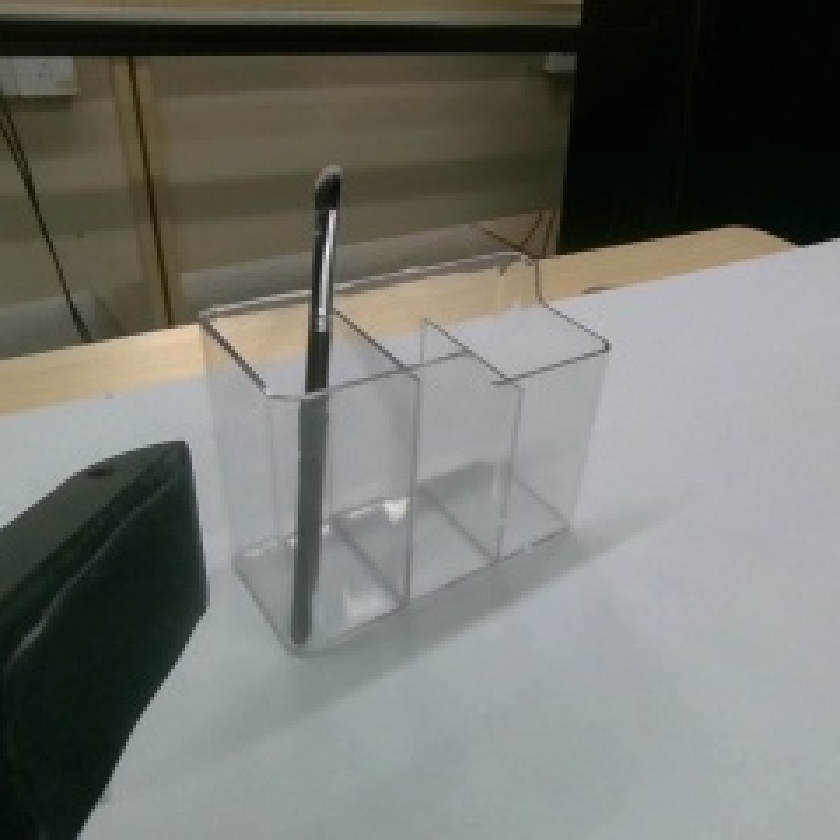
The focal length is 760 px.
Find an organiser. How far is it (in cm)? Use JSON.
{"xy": [456, 404], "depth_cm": 23.1}
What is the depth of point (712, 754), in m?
0.233
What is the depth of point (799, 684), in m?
0.259
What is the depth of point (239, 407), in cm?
21.7
